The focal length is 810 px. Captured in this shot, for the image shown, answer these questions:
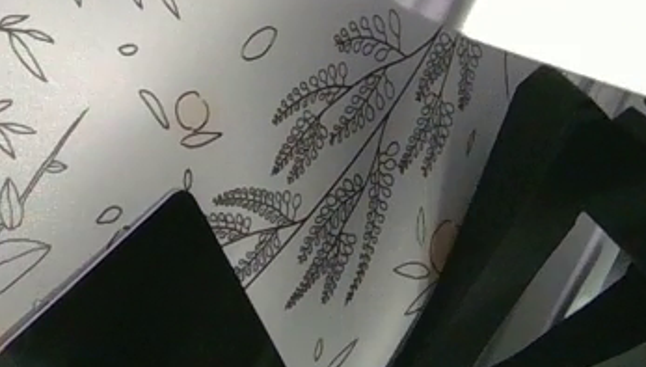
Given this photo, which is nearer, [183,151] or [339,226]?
[183,151]

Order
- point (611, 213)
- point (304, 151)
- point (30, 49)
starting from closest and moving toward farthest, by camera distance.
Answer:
1. point (30, 49)
2. point (304, 151)
3. point (611, 213)

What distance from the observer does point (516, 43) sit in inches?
3.24

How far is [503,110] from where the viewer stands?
0.570 feet

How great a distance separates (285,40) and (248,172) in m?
0.02

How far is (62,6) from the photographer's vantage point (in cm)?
9.8

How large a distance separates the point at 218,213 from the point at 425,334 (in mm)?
55

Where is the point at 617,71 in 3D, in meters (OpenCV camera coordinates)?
(0.028, -0.011, 0.085)

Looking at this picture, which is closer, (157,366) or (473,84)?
(157,366)

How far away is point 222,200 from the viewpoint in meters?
0.12

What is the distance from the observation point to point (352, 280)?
14.5cm

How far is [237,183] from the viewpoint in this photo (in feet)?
0.40

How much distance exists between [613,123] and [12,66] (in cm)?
10.1

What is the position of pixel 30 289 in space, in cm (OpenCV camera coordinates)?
(-3.7, 1.4, 9.9)

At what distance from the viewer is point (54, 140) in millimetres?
99

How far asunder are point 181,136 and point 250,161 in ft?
0.05

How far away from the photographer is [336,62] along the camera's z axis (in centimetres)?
13.6

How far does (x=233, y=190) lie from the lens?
0.402 feet

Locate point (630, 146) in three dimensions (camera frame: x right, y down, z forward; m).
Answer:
(0.051, -0.007, 0.150)

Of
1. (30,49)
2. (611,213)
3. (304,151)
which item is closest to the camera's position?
(30,49)

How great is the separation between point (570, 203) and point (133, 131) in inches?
3.22

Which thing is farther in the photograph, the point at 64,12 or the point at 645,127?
the point at 645,127
